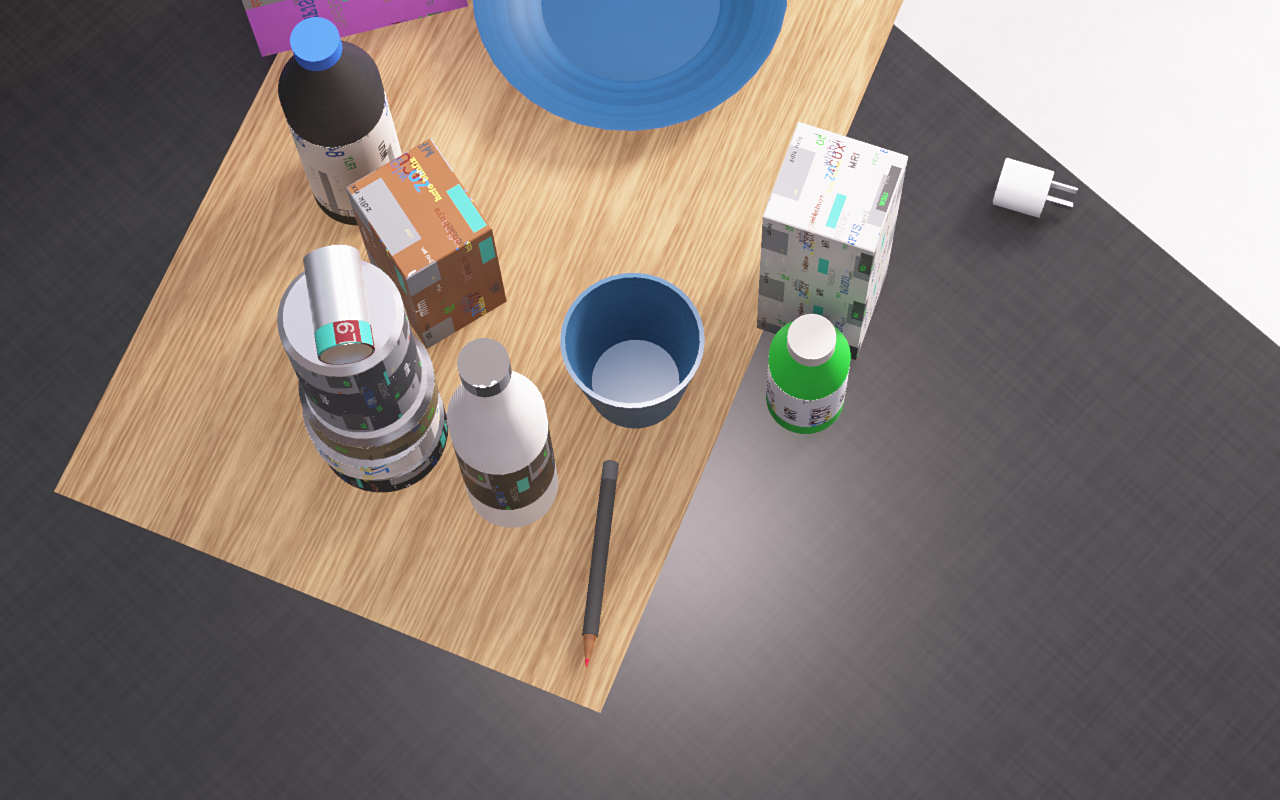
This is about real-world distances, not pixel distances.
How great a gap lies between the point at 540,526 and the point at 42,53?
1.628 feet

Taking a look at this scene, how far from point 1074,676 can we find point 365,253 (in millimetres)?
549

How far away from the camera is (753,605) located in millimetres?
1616

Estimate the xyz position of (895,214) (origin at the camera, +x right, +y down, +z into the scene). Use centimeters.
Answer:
(16.0, -11.6, 157.7)

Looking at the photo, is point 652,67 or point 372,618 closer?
point 372,618

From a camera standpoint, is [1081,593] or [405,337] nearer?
[405,337]

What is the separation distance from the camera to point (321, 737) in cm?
159.4

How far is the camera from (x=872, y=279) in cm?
156.3

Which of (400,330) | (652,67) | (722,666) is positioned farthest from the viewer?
(652,67)

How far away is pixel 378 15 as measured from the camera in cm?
174.2

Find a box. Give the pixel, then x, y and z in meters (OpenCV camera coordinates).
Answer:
(828, 232), at (0.112, -0.100, 1.497)

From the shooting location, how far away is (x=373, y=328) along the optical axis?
1454mm

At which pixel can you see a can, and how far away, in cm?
[362,382], 146.5 cm

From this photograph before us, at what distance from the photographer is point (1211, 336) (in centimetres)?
166.9

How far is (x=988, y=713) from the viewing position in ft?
5.212

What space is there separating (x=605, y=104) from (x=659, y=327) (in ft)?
0.570

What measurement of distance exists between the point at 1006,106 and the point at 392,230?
127.1 centimetres

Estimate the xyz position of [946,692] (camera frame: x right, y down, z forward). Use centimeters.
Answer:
(19.5, 18.6, 159.4)

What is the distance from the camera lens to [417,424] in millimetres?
1557
